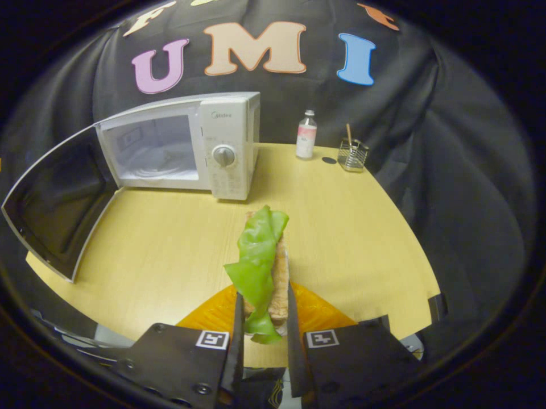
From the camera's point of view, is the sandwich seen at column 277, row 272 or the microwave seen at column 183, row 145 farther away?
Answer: the microwave
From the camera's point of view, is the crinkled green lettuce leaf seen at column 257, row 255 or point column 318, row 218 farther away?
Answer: point column 318, row 218
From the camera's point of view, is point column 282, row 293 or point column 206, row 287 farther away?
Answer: point column 206, row 287
